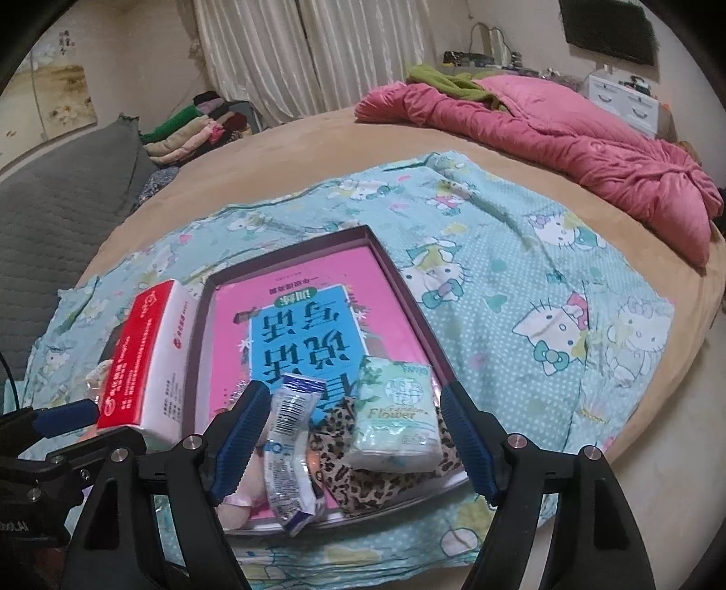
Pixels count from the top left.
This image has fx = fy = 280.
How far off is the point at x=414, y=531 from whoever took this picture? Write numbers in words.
fifteen centimetres

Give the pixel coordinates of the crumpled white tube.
x=291, y=454

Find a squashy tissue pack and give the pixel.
x=397, y=422

